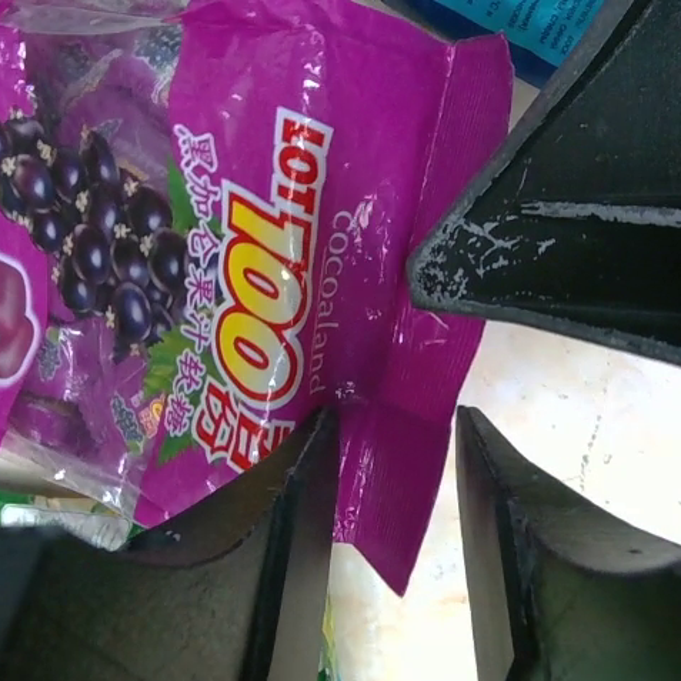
1. Give the along-axis distance from the fingertip plane to the magenta bag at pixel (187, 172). Use centimeters. A rough figure will do.
3 cm from the fingertips.
2. Find the left/right offset of the magenta bag relative to the tips of the gripper. Use centimeters. A rough figure will do.
Roughly 4 cm left.
